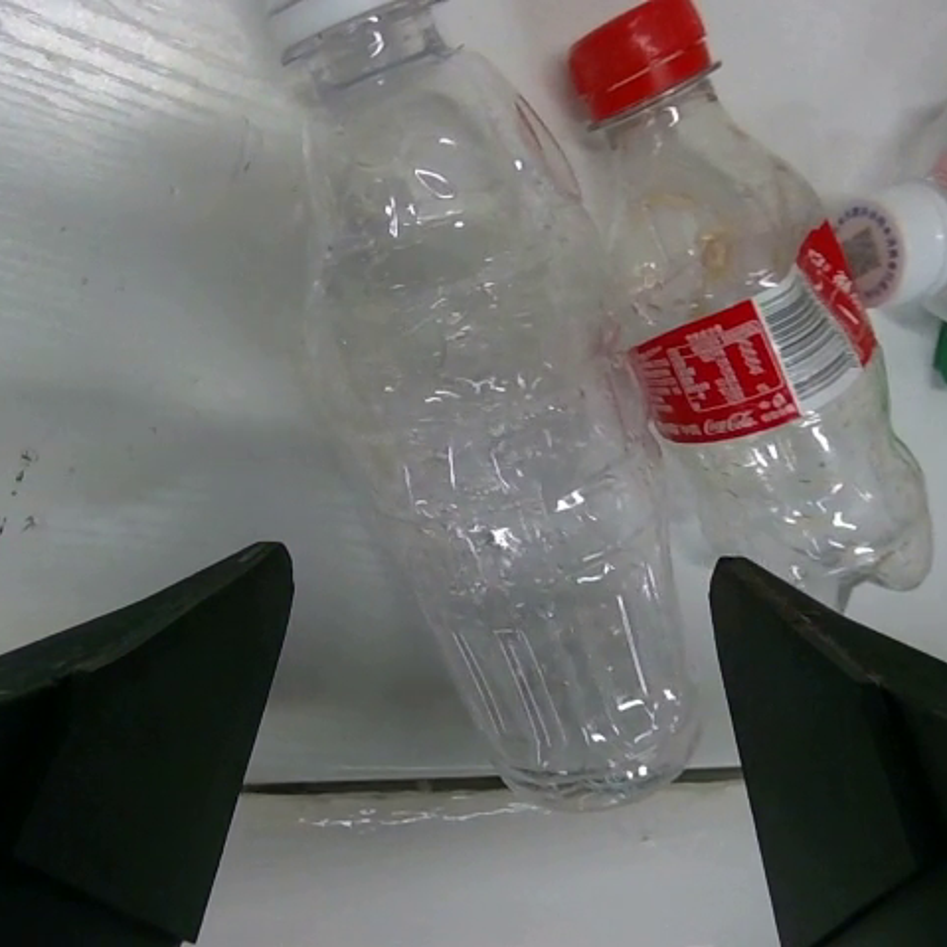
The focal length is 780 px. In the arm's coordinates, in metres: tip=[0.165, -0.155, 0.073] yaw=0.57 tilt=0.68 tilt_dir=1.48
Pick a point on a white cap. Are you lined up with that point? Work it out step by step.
White cap: pixel (904, 238)
Spot straight below the gripper: (446, 517)
Offset right in the picture ~ 0.121 m
Offset up in the picture ~ 0.058 m
Picture right, in the arm's axes = (cos(yaw), sin(yaw)) = (cos(0.57), sin(0.57)) = (0.842, 0.540)
Picture up, in the arm's axes = (-sin(yaw), cos(yaw)) = (-0.540, 0.842)
Move = offset right * picture right + offset up * picture up = 0.121 * (0.842, 0.540) + 0.058 * (-0.540, 0.842) = (0.071, 0.114) m
Goal = tip + move = (0.165, -0.155) + (0.071, 0.114) = (0.236, -0.041) m
Length of the move = sqrt(0.071**2 + 0.114**2) = 0.134 m
Lined up (within 0.02 m)? 0.134 >= 0.02, so no
